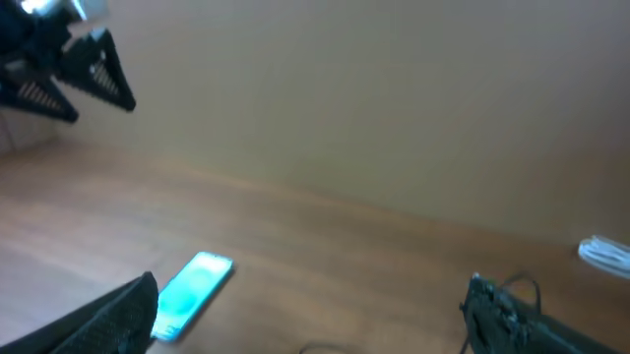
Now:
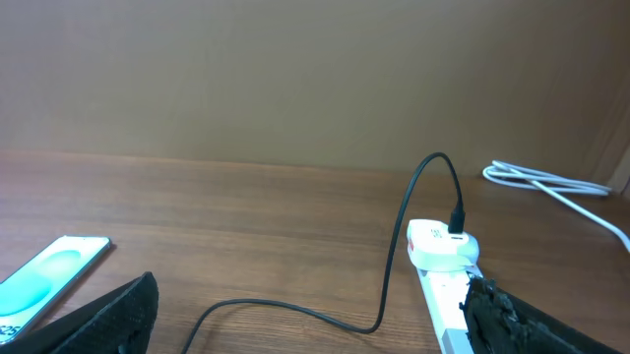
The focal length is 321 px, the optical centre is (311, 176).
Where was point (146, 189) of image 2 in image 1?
[255, 216]
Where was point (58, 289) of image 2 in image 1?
[199, 303]
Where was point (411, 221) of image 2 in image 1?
hidden
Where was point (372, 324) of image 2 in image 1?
out of view
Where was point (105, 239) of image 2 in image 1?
[229, 262]
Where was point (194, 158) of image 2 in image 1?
[293, 188]
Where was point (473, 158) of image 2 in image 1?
[568, 231]
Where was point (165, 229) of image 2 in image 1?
[270, 261]
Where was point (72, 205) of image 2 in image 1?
[202, 223]
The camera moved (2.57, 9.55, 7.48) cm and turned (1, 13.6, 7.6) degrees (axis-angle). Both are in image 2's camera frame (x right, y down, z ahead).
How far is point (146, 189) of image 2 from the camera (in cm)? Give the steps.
Match in image 1: (255, 216)
Lens distortion: small
Without the rotation = (255, 216) rotated by (-1, -13.6, -7.6) degrees = (178, 238)
Disparity in y = 238 − 189 = 49 px
Pixels from centre = 238 − 176 = 62 px
Depth = (focal length × move down − pixels from centre × move ahead) ÷ disparity = (321 × 9.55 − 62 × 7.48) ÷ 49 = (3065.55 − 463.76) ÷ 49 = 2601.79 ÷ 49 = 53.1 cm
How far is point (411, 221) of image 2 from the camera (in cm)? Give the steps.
Match in image 1: hidden, so can't triangulate
Depth by eye ≈ 42.0 cm
